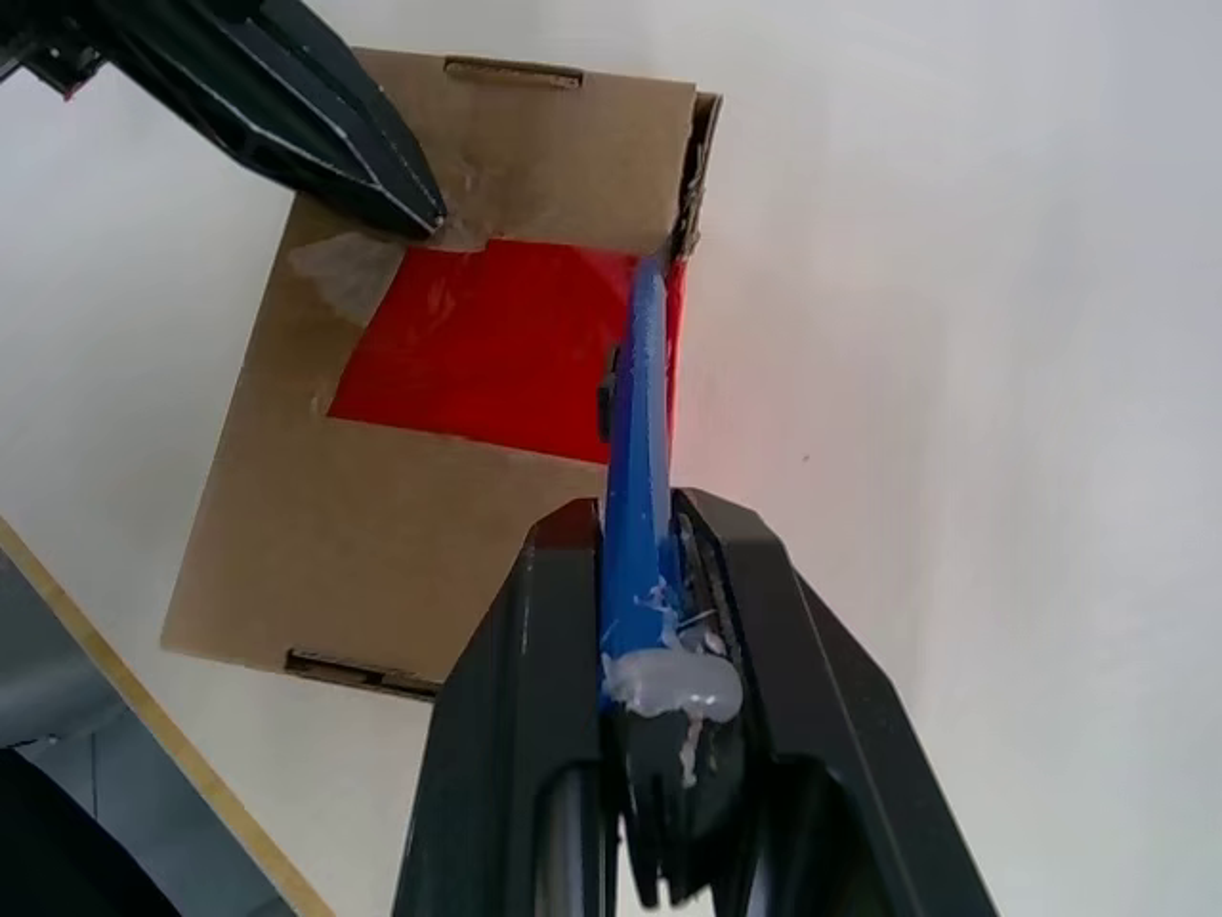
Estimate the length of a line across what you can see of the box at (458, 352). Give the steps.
Actual size ≈ 13.9 cm
Edge pixels: (357, 684), (547, 66)
Size in pixels = √((547 - 357)² + (684 - 66)²) = 647 px
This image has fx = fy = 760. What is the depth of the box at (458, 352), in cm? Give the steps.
Depth = focal length · actual size / size in pixels = 760 · 13.9 / 647 = 16.3 cm
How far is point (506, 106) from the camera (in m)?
0.170
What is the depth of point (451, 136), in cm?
17.0
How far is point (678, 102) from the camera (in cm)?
16.6
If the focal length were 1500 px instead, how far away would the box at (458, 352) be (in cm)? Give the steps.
Depth = focal length · actual size / size in pixels = 1500 · 13.9 / 647 = 32.2 cm
